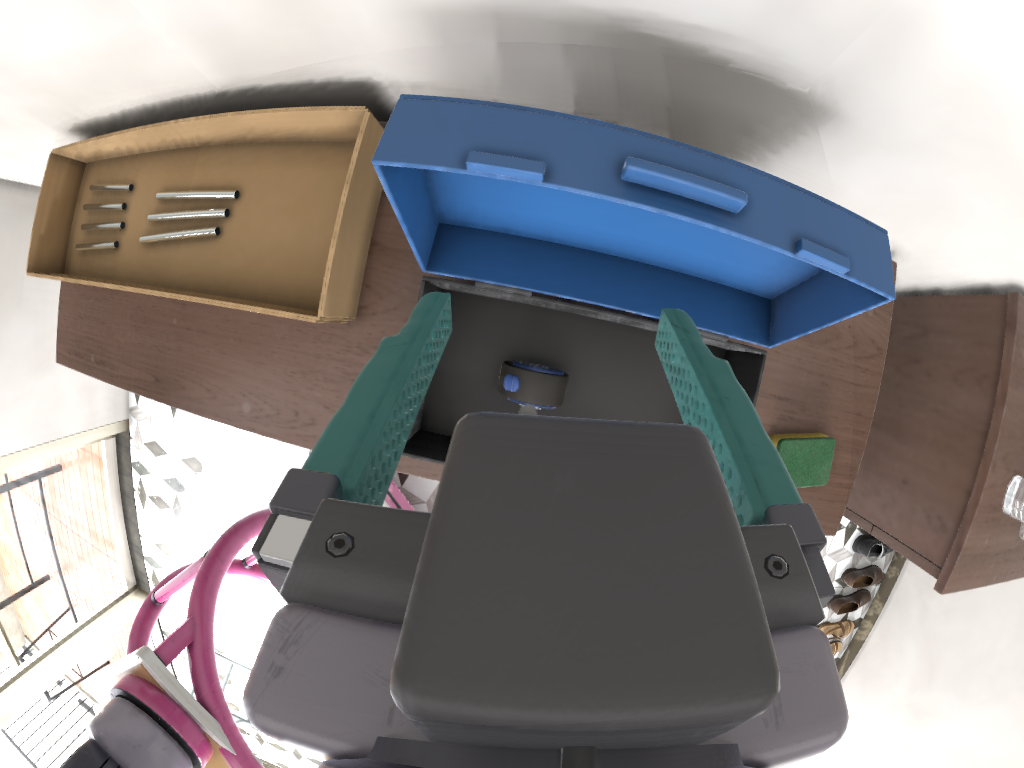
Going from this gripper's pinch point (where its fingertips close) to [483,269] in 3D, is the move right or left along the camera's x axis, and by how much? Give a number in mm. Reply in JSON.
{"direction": "left", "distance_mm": 42}

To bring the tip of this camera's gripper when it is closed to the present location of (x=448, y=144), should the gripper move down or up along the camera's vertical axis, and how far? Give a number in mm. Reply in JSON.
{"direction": "up", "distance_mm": 104}

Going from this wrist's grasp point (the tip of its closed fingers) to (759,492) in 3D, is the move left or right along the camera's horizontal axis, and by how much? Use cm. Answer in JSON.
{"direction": "right", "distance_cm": 3.7}

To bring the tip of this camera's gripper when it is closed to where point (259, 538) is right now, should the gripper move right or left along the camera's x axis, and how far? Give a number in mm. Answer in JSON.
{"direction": "left", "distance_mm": 63}

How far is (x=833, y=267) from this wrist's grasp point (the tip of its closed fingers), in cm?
18.3

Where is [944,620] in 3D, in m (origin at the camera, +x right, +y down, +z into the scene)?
(1.725, 0.943, 0.921)

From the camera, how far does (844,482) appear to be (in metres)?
0.489

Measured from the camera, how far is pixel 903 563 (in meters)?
1.262

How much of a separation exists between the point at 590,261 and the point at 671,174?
0.182 m

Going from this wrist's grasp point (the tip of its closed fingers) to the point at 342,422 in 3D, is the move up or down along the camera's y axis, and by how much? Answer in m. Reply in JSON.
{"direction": "down", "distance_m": 0.035}

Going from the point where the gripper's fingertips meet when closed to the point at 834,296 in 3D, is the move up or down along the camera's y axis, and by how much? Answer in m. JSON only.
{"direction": "up", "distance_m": 0.044}

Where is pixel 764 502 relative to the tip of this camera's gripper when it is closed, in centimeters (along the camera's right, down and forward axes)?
(3.6, 5.0, -8.7)

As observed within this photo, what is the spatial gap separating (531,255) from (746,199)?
0.212 meters

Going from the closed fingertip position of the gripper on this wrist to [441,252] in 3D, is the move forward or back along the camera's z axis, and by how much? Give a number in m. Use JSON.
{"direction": "forward", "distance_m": 0.209}

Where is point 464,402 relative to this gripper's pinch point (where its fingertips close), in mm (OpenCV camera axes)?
(-70, 46, 320)

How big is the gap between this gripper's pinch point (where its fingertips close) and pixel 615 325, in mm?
321

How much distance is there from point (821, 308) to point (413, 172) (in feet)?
1.093

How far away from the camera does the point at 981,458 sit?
1.164 ft

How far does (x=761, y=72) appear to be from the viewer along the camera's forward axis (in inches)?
9.11

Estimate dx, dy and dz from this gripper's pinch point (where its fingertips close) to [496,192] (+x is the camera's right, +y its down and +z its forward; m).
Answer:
(-0.029, -0.122, 0.146)
